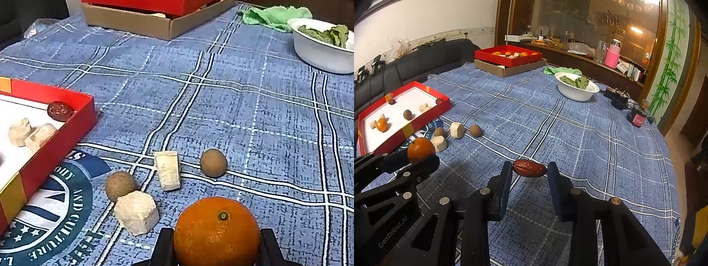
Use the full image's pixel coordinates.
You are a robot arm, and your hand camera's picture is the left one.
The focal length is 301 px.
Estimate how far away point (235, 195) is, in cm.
22.6
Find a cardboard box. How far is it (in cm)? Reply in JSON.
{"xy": [160, 23], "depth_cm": 45.1}
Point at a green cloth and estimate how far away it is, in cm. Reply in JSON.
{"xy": [275, 16], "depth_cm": 57.1}
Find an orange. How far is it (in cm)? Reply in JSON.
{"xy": [216, 240], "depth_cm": 10.2}
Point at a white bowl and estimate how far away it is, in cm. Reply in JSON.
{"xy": [331, 57], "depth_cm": 39.7}
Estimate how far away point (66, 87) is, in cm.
33.4
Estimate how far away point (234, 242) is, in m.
0.103
